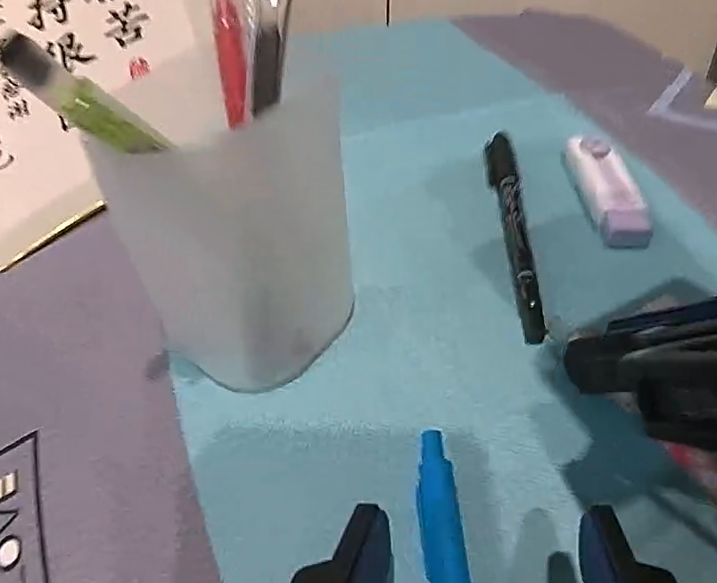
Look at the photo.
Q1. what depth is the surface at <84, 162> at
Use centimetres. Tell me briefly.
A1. The range from the camera to the surface at <84, 162> is 26.9 cm.

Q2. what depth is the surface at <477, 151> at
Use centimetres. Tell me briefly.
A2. The range from the camera to the surface at <477, 151> is 28.0 cm.

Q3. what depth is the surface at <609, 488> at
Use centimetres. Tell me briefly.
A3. The range from the camera to the surface at <609, 488> is 14.5 cm.

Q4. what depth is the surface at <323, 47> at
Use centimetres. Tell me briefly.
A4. The range from the camera to the surface at <323, 47> is 41.0 cm.

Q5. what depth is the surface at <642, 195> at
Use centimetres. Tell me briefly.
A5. The range from the camera to the surface at <642, 195> is 24.8 cm.

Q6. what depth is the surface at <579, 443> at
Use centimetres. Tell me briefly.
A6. The range from the camera to the surface at <579, 443> is 15.8 cm.

